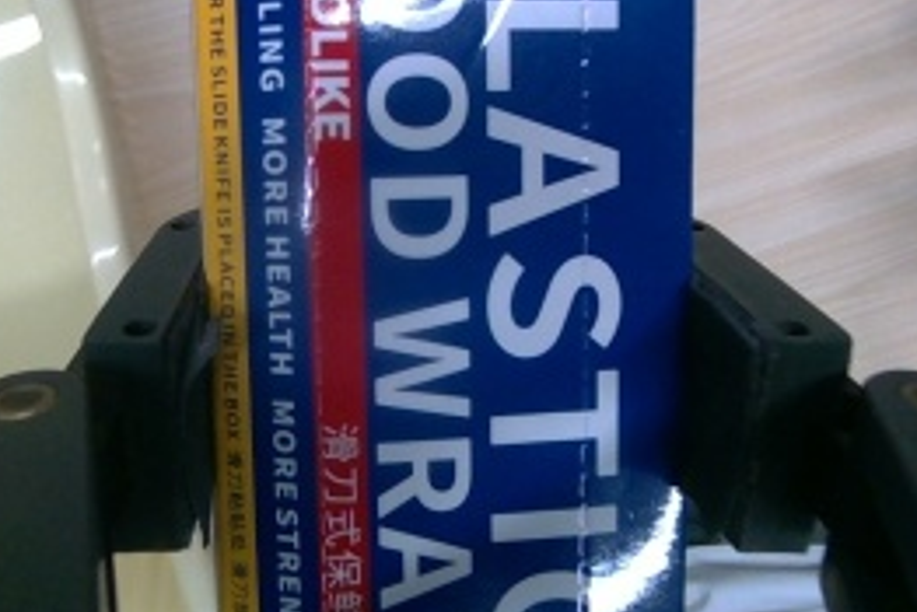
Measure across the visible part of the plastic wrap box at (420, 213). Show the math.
Physical span ≈ 5.3 cm
Endpoints: (204, 213), (687, 213)
Span in the image = 687 − 204 = 483 px
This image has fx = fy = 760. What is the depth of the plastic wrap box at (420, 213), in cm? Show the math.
Distance from the camera = focal length × physical span ÷ span in the image = 760 × 5.3 ÷ 483 = 8.3 cm
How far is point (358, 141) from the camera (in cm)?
8.1
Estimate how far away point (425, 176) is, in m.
0.08
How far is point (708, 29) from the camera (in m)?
0.37
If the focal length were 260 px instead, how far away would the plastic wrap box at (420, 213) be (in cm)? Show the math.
Distance from the camera = focal length × physical span ÷ span in the image = 260 × 5.3 ÷ 483 = 2.9 cm
